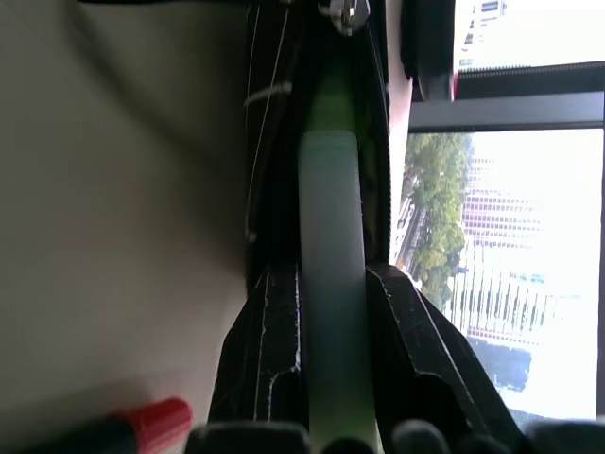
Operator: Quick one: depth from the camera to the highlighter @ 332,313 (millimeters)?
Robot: roughly 79 mm
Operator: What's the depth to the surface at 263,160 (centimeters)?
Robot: roughly 9.4 cm
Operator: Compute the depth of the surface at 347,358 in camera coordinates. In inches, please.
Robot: roughly 3.0 in
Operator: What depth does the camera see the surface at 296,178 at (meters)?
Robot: roughly 0.094 m
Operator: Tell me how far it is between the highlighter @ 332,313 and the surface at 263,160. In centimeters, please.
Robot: roughly 4.1 cm
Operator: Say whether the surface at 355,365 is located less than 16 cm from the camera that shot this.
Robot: yes
